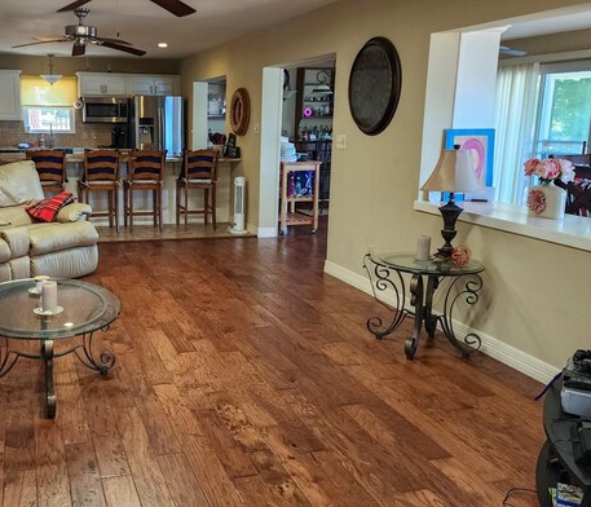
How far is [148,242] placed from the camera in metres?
6.59

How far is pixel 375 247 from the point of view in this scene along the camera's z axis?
4878mm

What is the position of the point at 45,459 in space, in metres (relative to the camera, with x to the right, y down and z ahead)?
(-1.00, 0.83, 2.40)

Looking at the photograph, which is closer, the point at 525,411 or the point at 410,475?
the point at 410,475

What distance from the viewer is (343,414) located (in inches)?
114

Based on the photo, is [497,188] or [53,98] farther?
[53,98]

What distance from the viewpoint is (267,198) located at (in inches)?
280

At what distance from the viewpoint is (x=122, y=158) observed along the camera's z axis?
7086 mm

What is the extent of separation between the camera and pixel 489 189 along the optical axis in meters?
4.21

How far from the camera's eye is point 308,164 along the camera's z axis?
756 centimetres

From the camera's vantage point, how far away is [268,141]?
6.93 m

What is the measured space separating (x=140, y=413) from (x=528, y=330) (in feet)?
7.11

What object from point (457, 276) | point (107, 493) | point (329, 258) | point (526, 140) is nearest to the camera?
point (107, 493)

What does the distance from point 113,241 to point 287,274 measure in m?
2.23

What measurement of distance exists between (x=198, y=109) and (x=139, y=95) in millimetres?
1398

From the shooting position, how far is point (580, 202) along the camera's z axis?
14.8ft

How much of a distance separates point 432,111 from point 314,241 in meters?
3.06

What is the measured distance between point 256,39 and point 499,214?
409 centimetres

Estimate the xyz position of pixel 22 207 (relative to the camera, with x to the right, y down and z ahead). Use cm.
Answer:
(-237, -40, 511)

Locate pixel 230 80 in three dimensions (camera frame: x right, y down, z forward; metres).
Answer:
(-0.84, -2.25, 7.76)

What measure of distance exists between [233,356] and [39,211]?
2572 mm

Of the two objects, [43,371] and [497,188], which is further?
[497,188]

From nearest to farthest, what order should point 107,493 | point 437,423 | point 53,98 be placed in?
point 107,493 < point 437,423 < point 53,98
